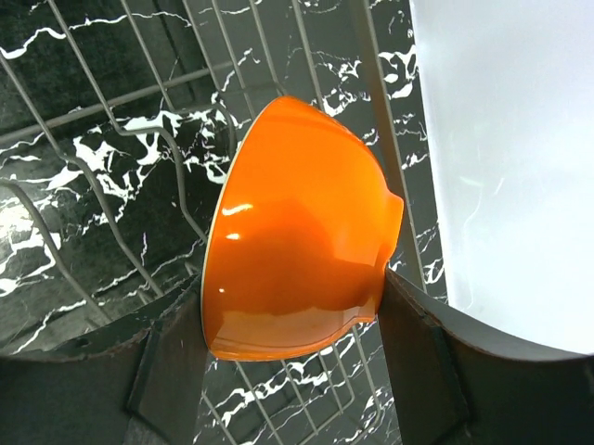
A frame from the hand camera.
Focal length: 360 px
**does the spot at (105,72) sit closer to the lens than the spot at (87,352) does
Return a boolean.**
false

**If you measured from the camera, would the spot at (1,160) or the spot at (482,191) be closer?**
The spot at (1,160) is closer to the camera.

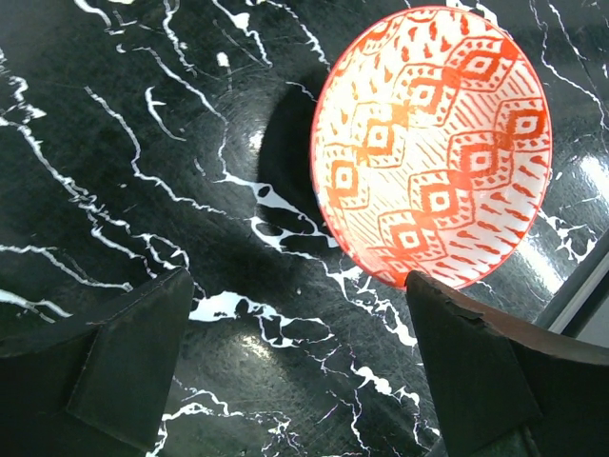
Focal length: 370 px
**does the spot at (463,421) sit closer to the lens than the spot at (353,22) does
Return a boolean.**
true

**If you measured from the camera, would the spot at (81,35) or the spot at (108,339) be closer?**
The spot at (108,339) is closer to the camera.

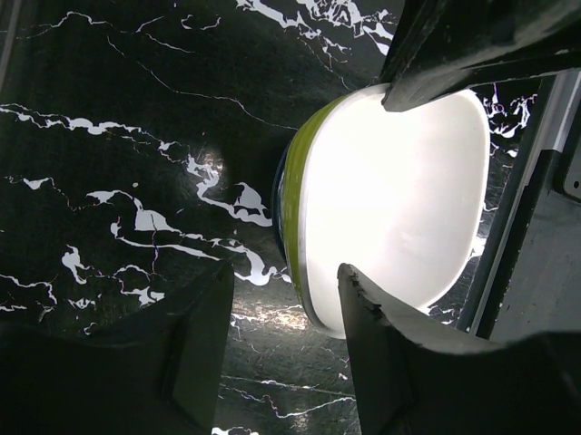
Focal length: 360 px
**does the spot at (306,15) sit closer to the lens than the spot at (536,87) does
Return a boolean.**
true

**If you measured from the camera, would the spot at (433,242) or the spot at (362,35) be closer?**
The spot at (433,242) is closer to the camera.

